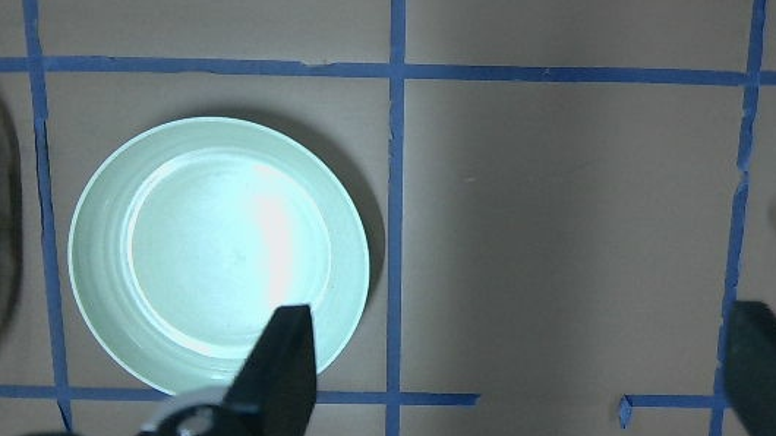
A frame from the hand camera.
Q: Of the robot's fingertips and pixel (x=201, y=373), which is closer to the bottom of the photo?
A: Pixel (x=201, y=373) is closer to the bottom edge than the robot's fingertips.
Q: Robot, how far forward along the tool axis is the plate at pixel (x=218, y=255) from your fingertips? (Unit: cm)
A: I'd say 29.2 centimetres.
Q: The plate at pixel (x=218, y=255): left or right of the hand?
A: Left, as far as I can tell.
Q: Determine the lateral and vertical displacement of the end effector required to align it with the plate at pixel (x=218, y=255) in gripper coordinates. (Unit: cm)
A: Move the gripper 18.9 centimetres to the left and 9.1 centimetres down.
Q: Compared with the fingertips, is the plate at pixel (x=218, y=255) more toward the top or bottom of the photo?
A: The plate at pixel (x=218, y=255) is closer to the top edge than the fingertips.
